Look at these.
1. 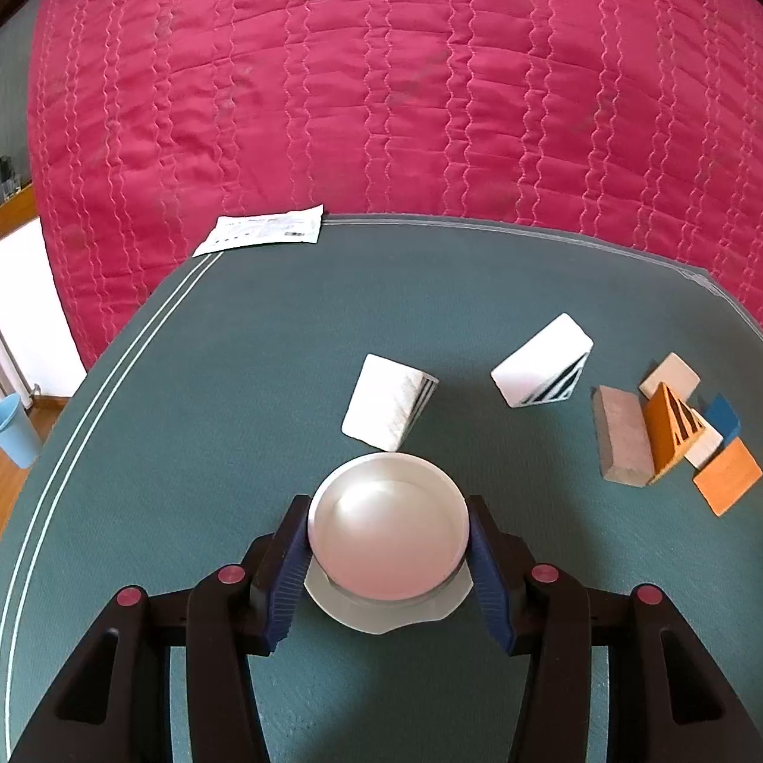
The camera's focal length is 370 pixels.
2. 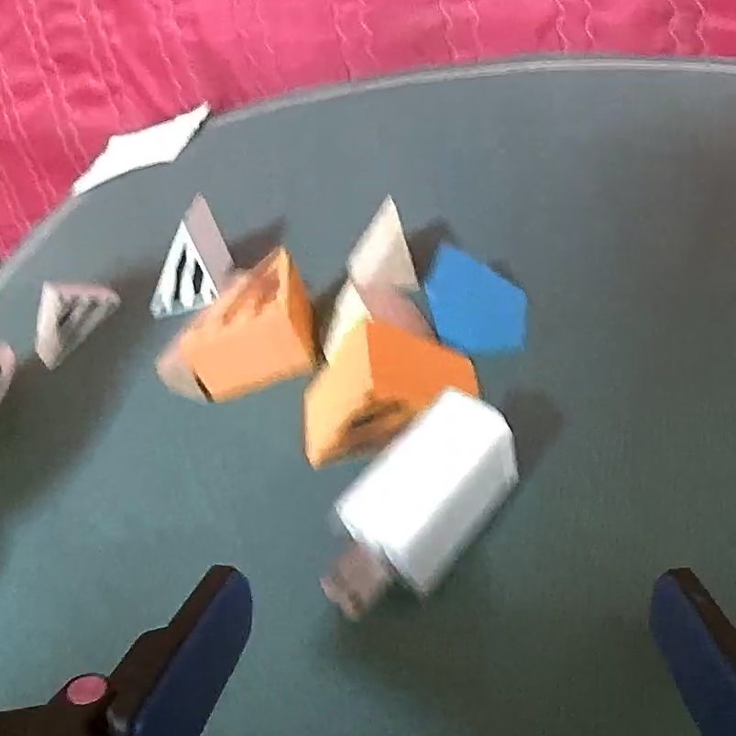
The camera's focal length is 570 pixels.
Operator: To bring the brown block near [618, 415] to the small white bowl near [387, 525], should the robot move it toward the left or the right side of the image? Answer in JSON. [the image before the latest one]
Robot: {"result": "left"}
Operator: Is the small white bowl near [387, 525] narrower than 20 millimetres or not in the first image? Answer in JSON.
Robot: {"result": false}
